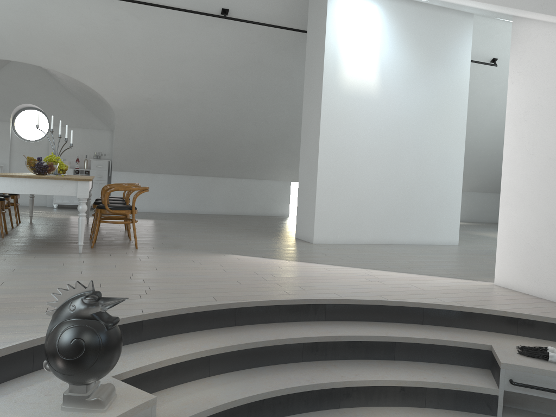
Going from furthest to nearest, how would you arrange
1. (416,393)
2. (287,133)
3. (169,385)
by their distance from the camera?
(287,133)
(416,393)
(169,385)

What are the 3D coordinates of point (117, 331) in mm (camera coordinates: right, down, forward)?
(-727, 623, 2182)

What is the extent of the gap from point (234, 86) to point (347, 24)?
9.56 feet

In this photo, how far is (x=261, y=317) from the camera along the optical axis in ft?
11.7

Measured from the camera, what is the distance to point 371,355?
343cm

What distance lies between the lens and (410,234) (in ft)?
25.2

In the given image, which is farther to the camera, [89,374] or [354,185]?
[354,185]

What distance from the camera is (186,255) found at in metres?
5.39

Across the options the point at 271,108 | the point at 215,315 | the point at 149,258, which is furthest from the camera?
the point at 271,108

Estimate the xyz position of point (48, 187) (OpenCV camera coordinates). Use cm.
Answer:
(-237, -7, 495)

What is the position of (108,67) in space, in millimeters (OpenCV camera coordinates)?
(-2984, -2231, 8492)

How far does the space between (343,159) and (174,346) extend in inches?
188

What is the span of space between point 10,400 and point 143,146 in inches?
338

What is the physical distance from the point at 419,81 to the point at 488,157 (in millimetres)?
6408

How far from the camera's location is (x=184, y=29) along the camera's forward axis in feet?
26.5

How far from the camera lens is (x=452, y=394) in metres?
3.09

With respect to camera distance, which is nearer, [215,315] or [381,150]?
[215,315]

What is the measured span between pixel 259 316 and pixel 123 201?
12.1 ft

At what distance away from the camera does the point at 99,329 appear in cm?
210

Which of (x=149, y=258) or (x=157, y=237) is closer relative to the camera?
(x=149, y=258)

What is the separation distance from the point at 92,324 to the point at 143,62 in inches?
284

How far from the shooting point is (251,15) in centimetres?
807

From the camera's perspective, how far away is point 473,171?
13475mm
